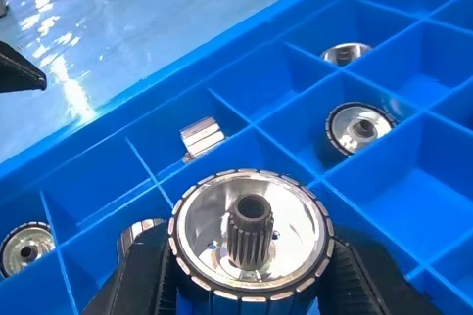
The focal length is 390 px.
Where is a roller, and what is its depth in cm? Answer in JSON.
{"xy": [248, 250], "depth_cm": 7.6}
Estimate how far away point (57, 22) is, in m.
0.472
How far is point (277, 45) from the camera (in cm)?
21.7
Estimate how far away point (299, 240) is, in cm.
8.2
